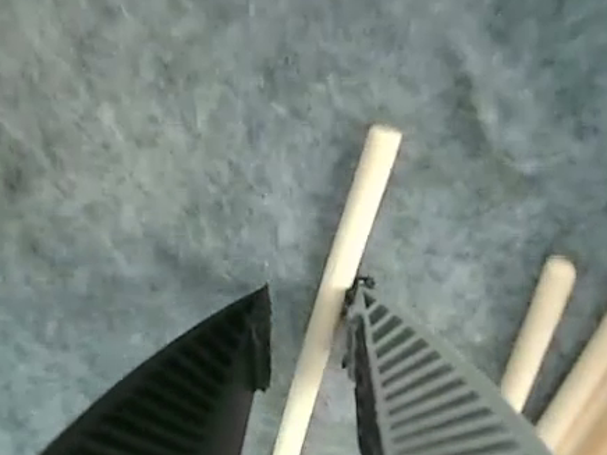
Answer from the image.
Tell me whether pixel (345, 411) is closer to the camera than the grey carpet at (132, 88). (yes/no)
No.
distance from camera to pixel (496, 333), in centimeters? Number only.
12.3
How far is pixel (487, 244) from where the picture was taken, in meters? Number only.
0.116
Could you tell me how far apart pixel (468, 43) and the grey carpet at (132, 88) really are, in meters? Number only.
0.057
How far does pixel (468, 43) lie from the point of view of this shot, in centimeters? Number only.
10.2
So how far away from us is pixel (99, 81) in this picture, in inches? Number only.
4.3
